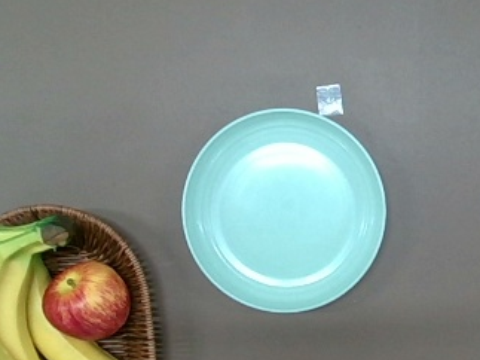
Suppose a toy car drives from the small white tag seen at (327, 94) straight to the photo's right side. Does it have to cross the middle of the photo?
a: yes
b: no
b
After the wrist spins the camera 360 degrees about its viewing axis, where does the small white tag seen at (327, 94) appear, left or right?
a: right
b: left
a
